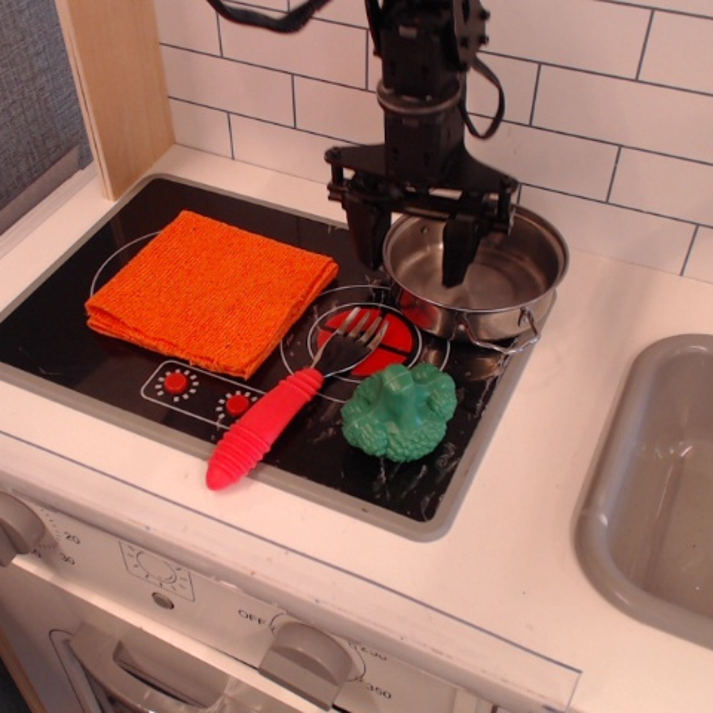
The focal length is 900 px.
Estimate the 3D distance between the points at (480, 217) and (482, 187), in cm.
2.0
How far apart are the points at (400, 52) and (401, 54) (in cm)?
0.1
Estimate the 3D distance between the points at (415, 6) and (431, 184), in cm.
8.5
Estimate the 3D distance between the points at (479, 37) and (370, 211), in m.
0.10
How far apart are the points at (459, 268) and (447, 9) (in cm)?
13.2
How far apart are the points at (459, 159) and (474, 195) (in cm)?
2.1
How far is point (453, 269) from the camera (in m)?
0.48
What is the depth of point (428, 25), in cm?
40.3
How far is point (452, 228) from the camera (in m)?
0.46
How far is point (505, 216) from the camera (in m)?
0.46
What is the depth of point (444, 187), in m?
0.45
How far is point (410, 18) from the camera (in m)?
0.41
